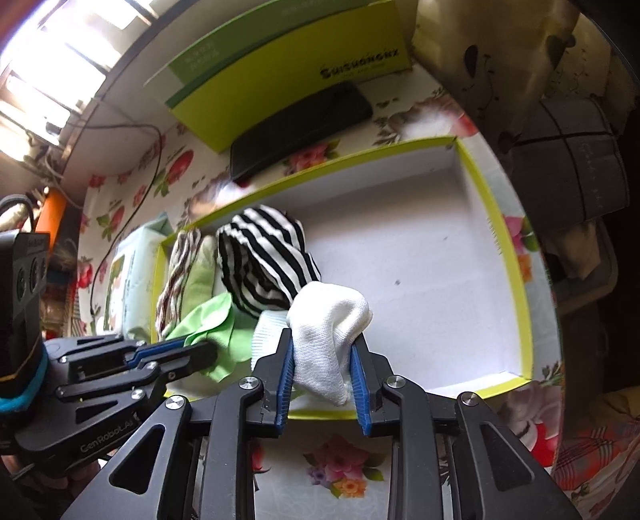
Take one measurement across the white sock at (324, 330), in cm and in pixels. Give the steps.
Actual size ≈ 5.1 cm
Edges: (307, 391), (338, 285)
Size in pixels = √((338 - 307)² + (391 - 285)²) = 110 px
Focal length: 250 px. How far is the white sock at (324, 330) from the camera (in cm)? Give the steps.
Depth = focal length · actual size / size in pixels = 250 · 5.1 / 110 = 11.6 cm
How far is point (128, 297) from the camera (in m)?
0.178
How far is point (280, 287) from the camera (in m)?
0.144
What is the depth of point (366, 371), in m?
0.085
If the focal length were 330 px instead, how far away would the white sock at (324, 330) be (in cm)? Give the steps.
Depth = focal length · actual size / size in pixels = 330 · 5.1 / 110 = 15.3 cm
